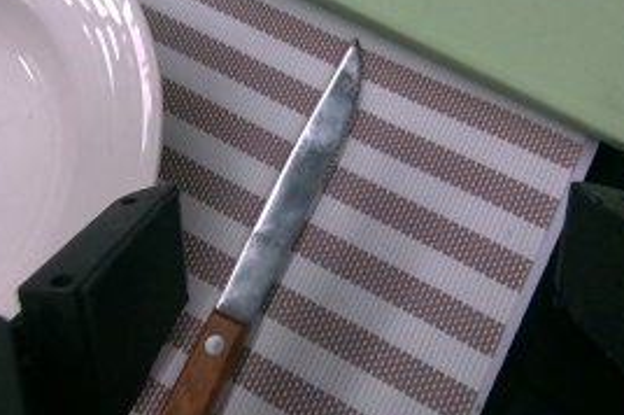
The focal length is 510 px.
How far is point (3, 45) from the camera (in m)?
0.19
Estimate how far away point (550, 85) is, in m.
0.18
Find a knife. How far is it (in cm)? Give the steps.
Pixel: (266, 255)
Endpoints: (244, 244), (286, 265)
Apparent span = √((286 − 244)² + (265 − 244)²) = 47 px
Physical span ≈ 1.6 cm
Depth = focal length × physical span / apparent span = 510 × 1.6 / 47 = 17.4 cm
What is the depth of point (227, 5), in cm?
20.2
